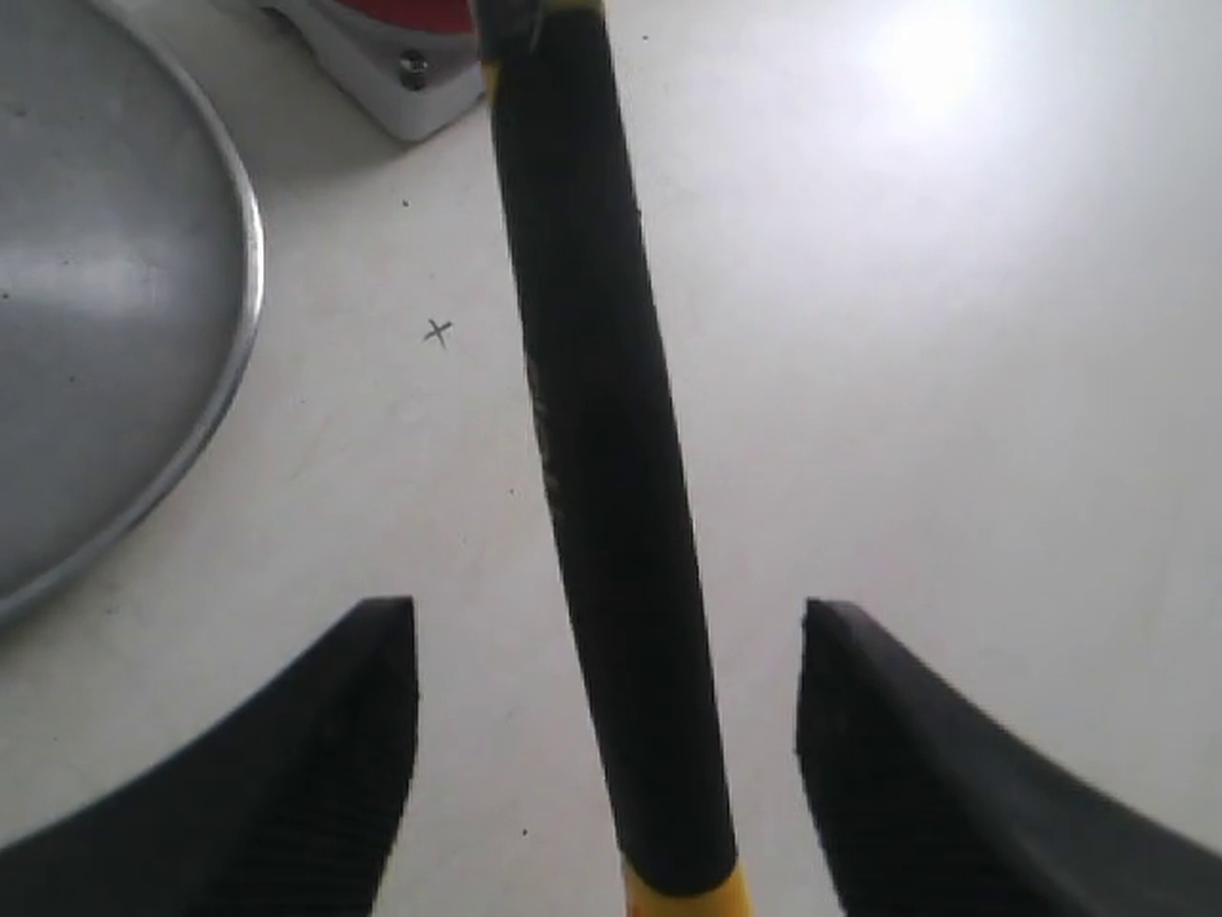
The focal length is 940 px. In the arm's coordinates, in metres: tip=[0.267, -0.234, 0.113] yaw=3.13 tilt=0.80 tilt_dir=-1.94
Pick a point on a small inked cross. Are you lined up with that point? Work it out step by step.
Small inked cross: at (438, 335)
Spot straight below the gripper: (620, 666)
Error right in the image ≈ -0.007 m
Error up in the image ≈ 0.106 m
Image right, in the arm's axes = (cos(yaw), sin(yaw)) = (cos(3.13), sin(3.13)) = (-1.000, 0.012)
Image up, in the arm's axes = (-sin(yaw), cos(yaw)) = (-0.012, -1.000)
Move = error right × image right + error up × image up = -0.007 × (-1.000, 0.012) + 0.106 × (-0.012, -1.000) = (0.006, -0.106) m
New position = tip + move = (0.267, -0.234) + (0.006, -0.106) = (0.273, -0.340) m
Length of the move = √(0.006² + (-0.106)²) = 0.106 m
Lined up (within 0.02 m)? 0.106 ≥ 0.02, so no
